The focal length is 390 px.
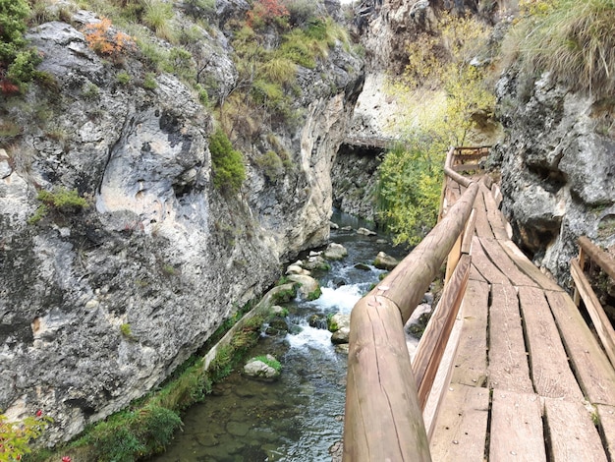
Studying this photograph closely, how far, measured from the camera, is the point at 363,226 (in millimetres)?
26297

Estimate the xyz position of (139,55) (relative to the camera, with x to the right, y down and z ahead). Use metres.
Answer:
(-3.61, -3.78, 8.31)

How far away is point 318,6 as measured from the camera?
19.5m

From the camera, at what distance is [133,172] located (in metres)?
7.73

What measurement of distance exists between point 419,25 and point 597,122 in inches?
1224

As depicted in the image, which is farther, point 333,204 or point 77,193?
point 333,204

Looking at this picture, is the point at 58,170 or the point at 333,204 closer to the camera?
the point at 58,170

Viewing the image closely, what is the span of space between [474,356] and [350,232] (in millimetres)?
21356

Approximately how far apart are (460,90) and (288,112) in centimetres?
676

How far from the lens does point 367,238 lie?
73.5 feet

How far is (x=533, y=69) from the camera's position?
6.18 meters

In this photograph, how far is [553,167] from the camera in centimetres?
541

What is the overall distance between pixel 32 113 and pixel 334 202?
28.5m

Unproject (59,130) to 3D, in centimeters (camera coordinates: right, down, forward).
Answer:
(-420, -171, 653)

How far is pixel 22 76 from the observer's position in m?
6.20

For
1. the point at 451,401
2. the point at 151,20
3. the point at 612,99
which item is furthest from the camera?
the point at 151,20

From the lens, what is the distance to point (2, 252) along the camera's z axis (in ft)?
18.0

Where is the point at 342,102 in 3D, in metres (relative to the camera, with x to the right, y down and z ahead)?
(1.83, -6.71, 20.17)

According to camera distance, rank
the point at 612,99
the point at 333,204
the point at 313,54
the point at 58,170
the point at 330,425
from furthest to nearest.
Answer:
the point at 333,204, the point at 313,54, the point at 330,425, the point at 58,170, the point at 612,99

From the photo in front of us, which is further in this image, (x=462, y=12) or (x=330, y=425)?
(x=462, y=12)

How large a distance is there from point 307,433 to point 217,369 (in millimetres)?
2594

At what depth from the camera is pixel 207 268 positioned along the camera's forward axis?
920 centimetres

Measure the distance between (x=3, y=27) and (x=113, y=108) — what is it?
189 cm
